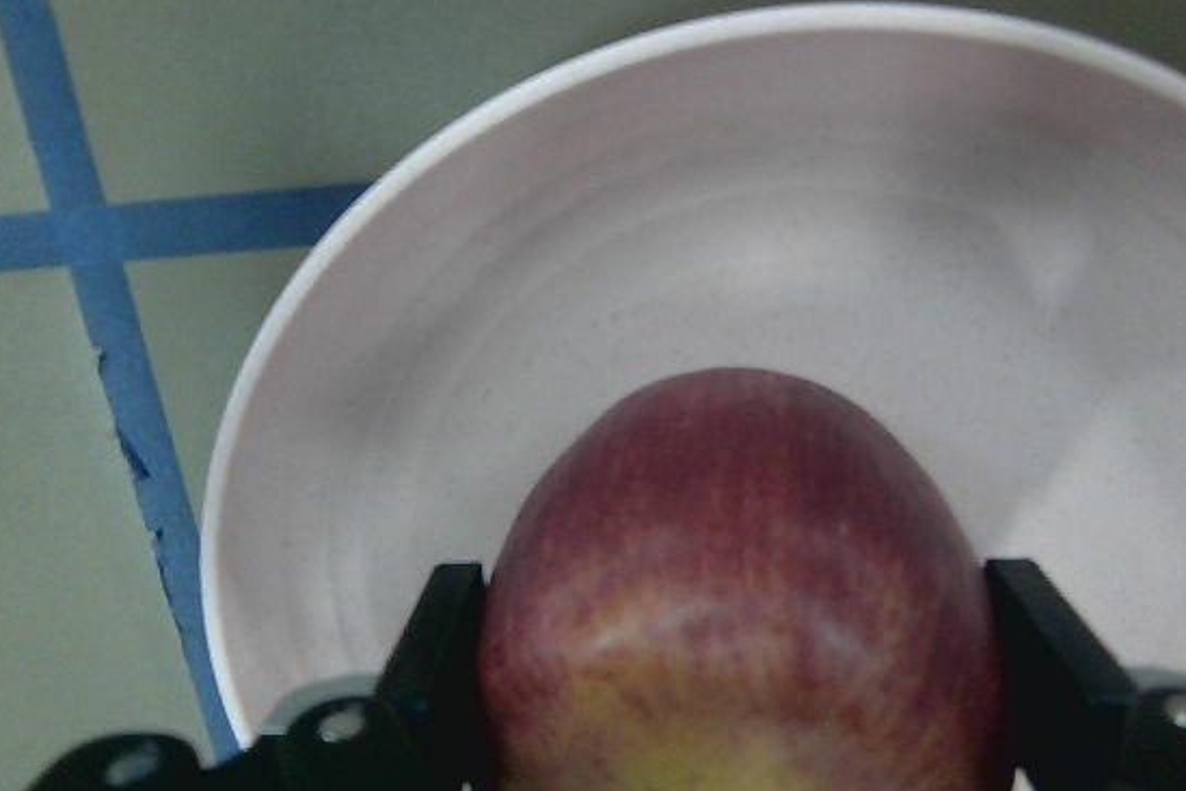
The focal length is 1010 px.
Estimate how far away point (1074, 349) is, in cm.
16.3
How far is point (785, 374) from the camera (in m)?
0.154
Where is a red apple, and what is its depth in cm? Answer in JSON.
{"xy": [739, 677], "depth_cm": 11.0}
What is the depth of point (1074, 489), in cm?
17.3
